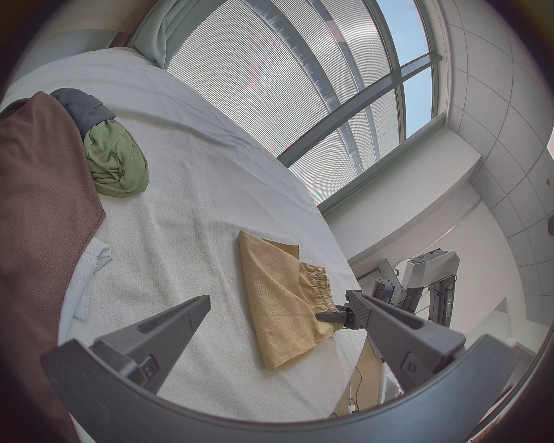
The camera is separated from the spot at pixel (286, 211) by 63.3 cm.
The camera is separated from the spot at pixel (190, 139) by 35.0 cm.
The camera is separated from the spot at pixel (230, 224) by 30.8 cm.
The camera is separated from the spot at pixel (356, 280) by 99.8 cm.
The camera is separated from the spot at pixel (295, 244) by 50.1 cm.
